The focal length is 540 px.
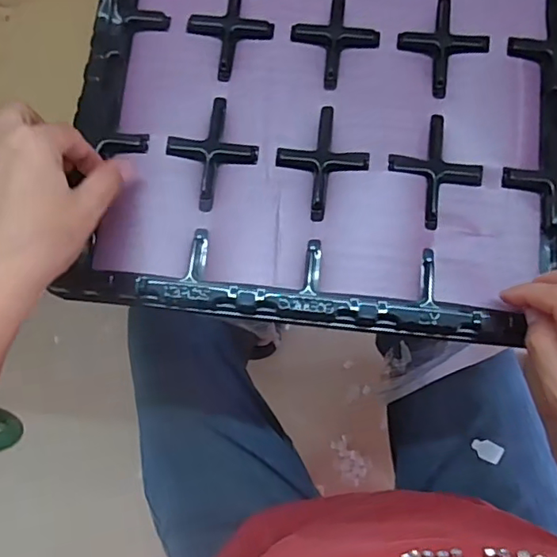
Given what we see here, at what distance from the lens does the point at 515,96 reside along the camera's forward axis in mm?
412

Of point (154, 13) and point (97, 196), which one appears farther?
point (154, 13)

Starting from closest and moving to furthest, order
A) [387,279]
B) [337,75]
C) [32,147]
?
[32,147], [387,279], [337,75]

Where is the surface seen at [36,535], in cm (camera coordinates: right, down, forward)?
(-46.2, 49.1, 102.6)

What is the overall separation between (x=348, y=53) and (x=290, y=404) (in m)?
0.754

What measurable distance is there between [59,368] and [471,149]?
0.964 metres

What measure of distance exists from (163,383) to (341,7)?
1.326 feet

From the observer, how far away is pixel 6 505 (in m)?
1.008

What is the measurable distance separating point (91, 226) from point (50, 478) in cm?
91.8

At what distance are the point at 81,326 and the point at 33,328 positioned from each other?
0.297 feet

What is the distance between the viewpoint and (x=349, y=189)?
39.4 cm

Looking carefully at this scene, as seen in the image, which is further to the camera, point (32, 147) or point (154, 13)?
point (154, 13)

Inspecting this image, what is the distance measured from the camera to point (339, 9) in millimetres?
434

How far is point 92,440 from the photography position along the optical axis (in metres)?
1.122

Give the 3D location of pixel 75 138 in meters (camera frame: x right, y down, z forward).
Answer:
(-0.133, -0.091, 0.357)

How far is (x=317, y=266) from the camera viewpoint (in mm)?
385

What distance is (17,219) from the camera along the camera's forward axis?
0.290m

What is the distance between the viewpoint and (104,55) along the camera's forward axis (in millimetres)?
422

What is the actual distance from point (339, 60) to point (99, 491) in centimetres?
100.4

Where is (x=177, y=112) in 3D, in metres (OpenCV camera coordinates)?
(-0.076, -0.125, 0.412)

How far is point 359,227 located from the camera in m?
0.390

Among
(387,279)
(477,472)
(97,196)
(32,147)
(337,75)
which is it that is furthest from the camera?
(477,472)
